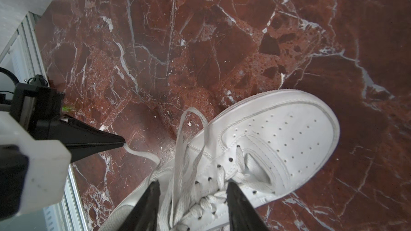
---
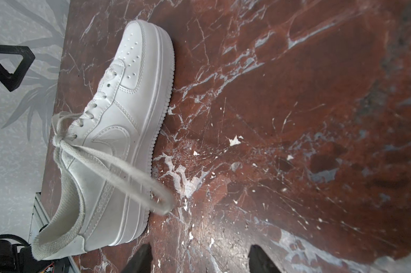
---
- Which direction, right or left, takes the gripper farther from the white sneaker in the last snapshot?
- right
